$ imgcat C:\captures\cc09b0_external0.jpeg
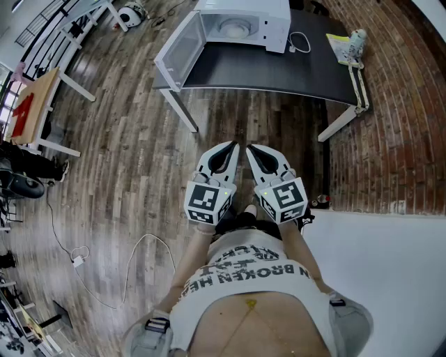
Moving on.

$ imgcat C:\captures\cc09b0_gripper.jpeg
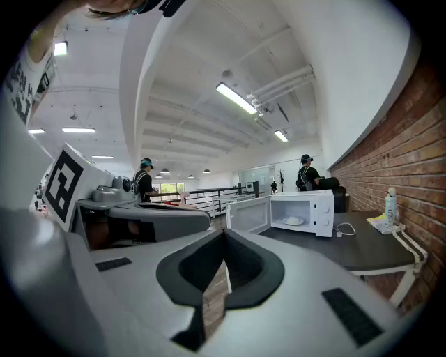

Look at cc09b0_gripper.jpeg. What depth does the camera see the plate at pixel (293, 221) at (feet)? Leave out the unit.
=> 2.1
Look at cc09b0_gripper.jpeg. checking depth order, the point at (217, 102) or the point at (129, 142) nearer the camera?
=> point at (129, 142)
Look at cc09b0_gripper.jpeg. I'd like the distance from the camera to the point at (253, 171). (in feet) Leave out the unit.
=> 16.8
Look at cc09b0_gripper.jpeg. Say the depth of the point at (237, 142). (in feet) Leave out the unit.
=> 16.7
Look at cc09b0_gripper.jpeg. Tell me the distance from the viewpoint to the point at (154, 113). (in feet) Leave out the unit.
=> 8.5
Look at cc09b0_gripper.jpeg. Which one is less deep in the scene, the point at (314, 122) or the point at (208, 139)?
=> point at (314, 122)
